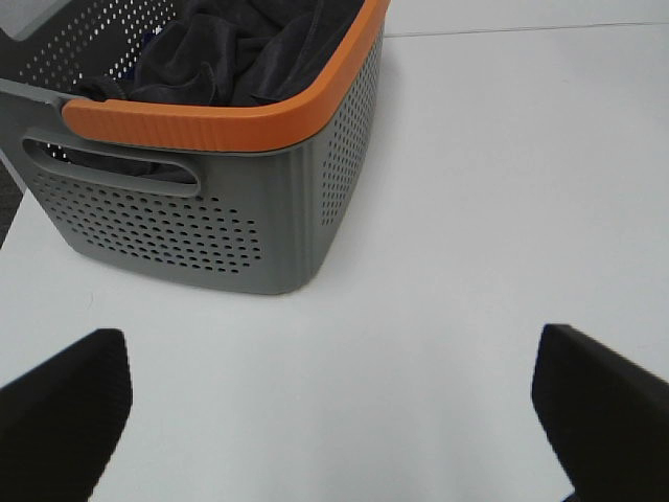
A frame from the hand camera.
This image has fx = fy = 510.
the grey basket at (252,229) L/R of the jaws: Left
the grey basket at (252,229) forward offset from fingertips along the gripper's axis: 22.7 centimeters
